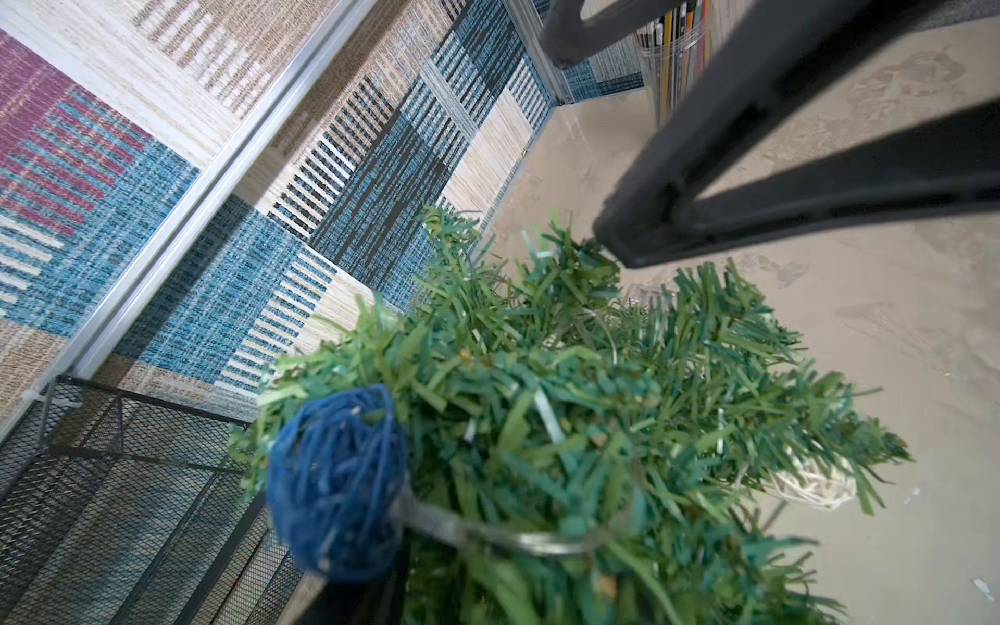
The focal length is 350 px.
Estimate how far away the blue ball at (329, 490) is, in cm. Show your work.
Real size ≈ 2.8 cm
Edges: (267, 503), (407, 475)
Size in the image = √((407 − 267)² + (503 − 475)²) = 143 px
Distance from the camera = focal length × real size ÷ size in the image = 350 × 2.8 ÷ 143 = 6.9 cm
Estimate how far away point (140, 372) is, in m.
0.412
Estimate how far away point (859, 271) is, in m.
0.328
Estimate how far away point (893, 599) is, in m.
0.237
